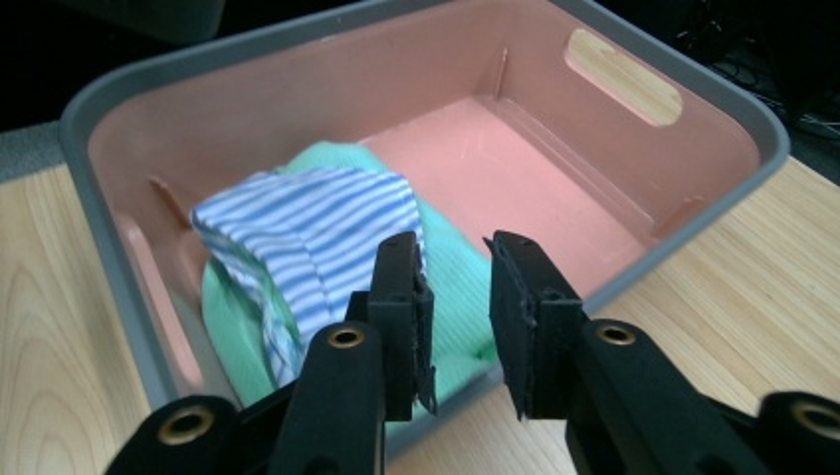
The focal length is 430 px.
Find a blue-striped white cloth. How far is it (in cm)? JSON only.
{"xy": [292, 228], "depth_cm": 21.7}
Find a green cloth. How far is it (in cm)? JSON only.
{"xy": [456, 262], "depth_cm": 20.6}
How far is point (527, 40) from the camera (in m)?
0.287
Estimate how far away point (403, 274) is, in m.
0.083
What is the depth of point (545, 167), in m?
0.290
